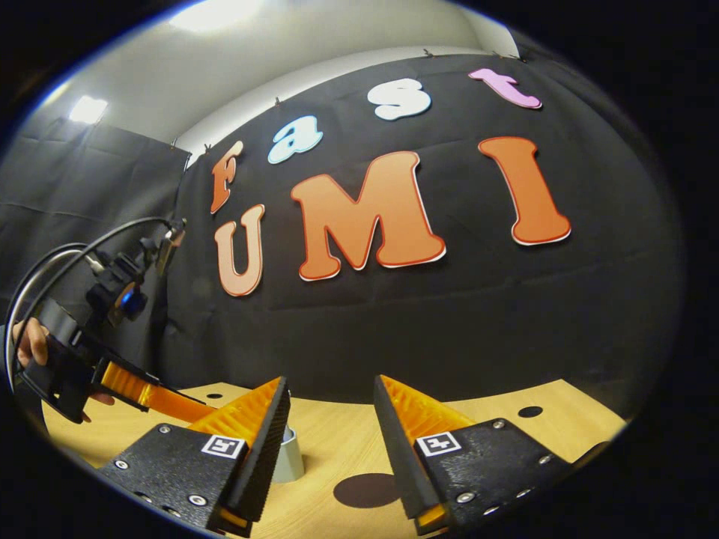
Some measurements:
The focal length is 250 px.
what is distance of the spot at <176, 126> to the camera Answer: around 132.8 centimeters
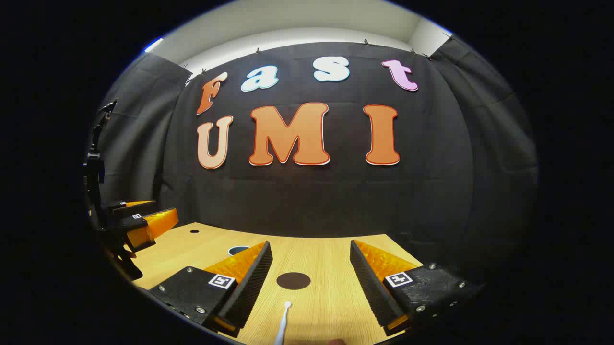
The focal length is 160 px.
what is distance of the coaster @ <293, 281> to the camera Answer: around 30.9 centimeters
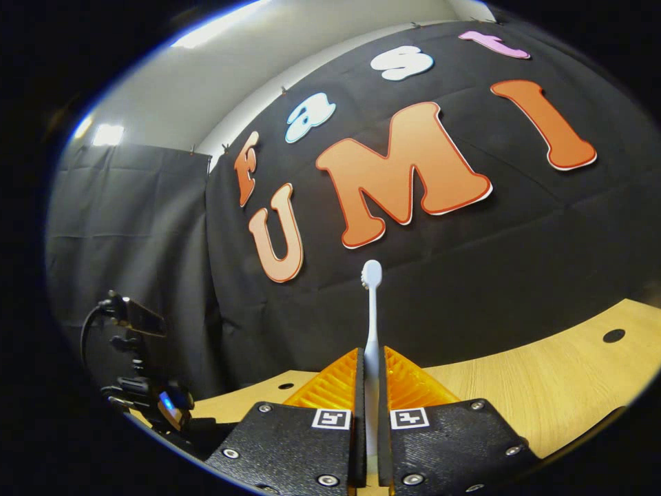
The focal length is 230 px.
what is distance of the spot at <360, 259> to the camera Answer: around 54.2 centimeters
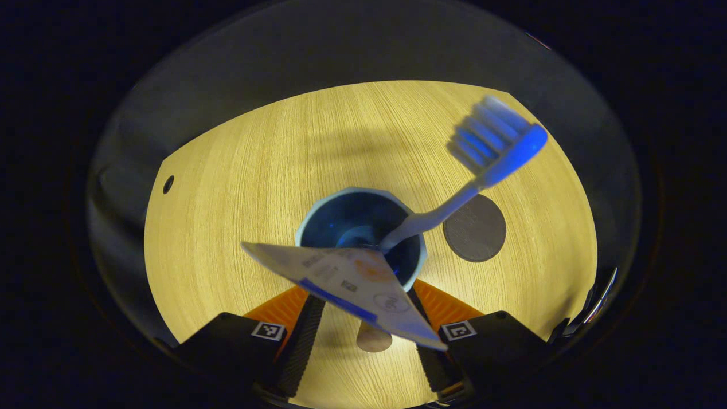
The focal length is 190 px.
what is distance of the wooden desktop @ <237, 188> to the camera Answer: around 24.6 centimeters
